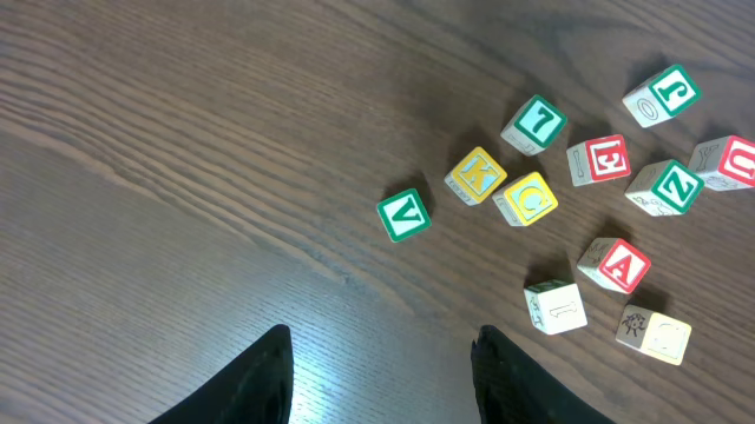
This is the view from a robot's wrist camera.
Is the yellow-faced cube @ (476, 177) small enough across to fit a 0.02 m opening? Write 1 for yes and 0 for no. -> 0
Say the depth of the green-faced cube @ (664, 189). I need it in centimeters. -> 27.1 cm.
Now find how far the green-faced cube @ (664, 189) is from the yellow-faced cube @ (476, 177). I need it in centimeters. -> 13.6 cm.
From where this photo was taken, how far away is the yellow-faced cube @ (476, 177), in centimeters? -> 27.1 cm.
